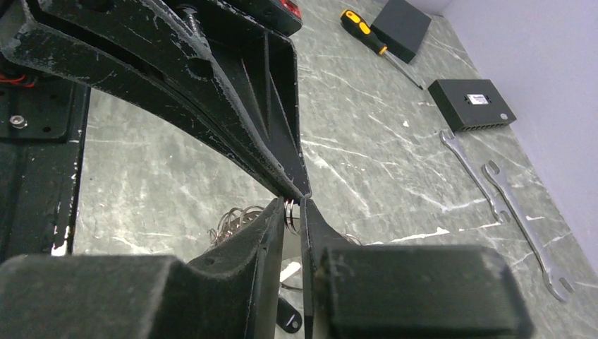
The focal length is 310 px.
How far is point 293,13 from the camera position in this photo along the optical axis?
14.1 centimetres

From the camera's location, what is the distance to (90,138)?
12.29 inches

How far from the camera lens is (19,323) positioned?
0.03 metres

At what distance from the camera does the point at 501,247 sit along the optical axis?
1.453ft

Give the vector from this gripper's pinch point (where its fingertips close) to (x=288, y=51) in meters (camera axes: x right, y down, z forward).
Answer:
(-0.002, -0.077, 0.003)

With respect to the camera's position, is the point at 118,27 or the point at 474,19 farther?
the point at 474,19

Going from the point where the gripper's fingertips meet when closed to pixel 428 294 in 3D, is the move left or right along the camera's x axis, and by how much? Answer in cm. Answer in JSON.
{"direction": "right", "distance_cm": 1.8}

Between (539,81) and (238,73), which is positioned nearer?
(238,73)

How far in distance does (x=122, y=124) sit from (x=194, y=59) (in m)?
0.28

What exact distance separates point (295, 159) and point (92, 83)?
87 millimetres

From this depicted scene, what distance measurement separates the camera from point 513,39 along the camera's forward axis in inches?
23.83

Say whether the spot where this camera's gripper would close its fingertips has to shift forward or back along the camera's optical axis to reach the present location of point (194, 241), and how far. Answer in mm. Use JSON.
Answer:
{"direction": "forward", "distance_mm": 151}

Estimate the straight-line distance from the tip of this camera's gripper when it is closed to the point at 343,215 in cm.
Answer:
23.4

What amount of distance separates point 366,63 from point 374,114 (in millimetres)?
110

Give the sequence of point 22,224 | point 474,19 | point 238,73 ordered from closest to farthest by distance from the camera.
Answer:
point 238,73 → point 22,224 → point 474,19

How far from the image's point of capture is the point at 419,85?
55.8cm

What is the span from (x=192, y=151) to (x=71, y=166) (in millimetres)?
113

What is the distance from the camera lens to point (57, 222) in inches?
10.50

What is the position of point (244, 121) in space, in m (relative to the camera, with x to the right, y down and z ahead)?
(-0.024, -0.019, 0.121)

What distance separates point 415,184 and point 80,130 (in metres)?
0.41

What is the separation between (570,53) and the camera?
0.52m

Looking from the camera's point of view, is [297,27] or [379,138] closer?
[297,27]

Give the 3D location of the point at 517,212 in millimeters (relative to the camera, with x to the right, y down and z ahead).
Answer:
(339, 71, 483)

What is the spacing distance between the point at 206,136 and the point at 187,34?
44mm

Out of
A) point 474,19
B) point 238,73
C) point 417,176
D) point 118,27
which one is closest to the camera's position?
point 118,27

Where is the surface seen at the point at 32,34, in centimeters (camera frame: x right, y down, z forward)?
(-7.7, -3.7, 8.5)

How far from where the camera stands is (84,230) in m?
0.27
